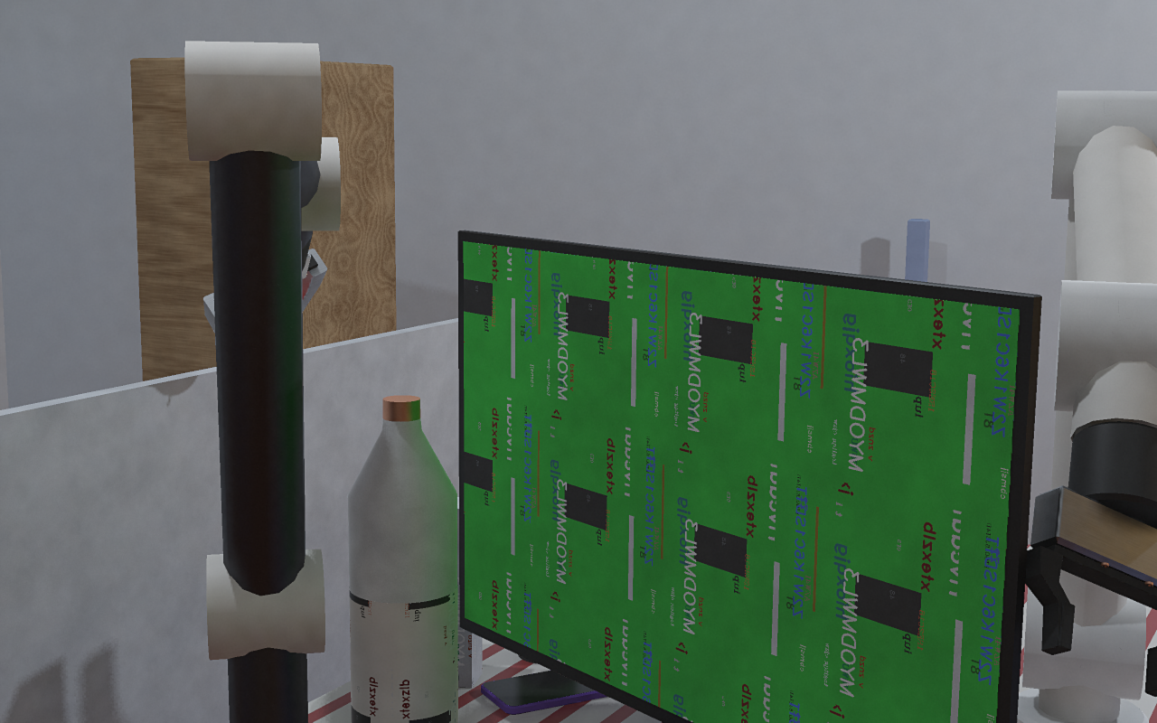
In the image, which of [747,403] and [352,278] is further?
[352,278]

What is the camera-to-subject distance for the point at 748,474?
3.462ft

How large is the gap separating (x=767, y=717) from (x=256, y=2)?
10.149 ft

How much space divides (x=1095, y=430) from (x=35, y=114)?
353.5 centimetres

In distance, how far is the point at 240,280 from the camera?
3.427ft

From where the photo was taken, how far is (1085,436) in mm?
947

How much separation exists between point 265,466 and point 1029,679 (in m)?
0.662

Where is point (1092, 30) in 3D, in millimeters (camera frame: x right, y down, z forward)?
(1163, -750, 3405)

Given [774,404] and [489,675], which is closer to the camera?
[774,404]

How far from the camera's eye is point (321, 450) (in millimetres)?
1769

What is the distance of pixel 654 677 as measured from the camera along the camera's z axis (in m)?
1.156

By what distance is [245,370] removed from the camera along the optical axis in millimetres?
1070

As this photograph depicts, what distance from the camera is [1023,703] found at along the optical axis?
1307 millimetres

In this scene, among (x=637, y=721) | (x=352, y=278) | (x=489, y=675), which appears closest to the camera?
(x=637, y=721)

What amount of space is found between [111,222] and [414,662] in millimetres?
3019

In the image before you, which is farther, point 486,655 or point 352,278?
point 352,278

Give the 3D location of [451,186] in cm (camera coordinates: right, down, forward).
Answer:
(-31.7, -43.6, 375.2)

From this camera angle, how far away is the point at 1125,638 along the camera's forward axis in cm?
123.8

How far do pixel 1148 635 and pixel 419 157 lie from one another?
2.518m

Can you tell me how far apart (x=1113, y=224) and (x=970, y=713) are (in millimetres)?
364

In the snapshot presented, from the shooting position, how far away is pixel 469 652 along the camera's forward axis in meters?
1.417

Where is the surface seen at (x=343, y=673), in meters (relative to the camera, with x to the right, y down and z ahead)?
(-0.288, 0.383, 1.846)

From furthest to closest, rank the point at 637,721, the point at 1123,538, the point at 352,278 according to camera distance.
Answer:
the point at 352,278 → the point at 637,721 → the point at 1123,538
